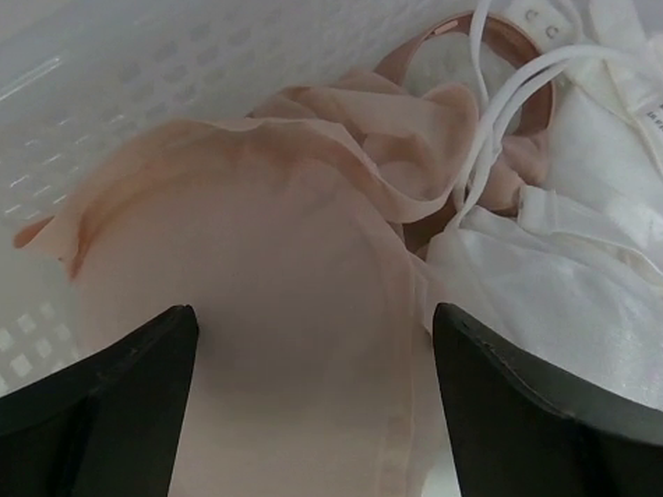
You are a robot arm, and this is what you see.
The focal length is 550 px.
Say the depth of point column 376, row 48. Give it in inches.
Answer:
Roughly 8.3 inches
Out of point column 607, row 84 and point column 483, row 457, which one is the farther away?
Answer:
Point column 607, row 84
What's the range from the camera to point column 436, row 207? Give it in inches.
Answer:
Roughly 7.0 inches
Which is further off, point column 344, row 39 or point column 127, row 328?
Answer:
Point column 344, row 39
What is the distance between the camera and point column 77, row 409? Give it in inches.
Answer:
Roughly 3.1 inches
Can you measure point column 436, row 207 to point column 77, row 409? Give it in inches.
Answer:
Roughly 5.0 inches
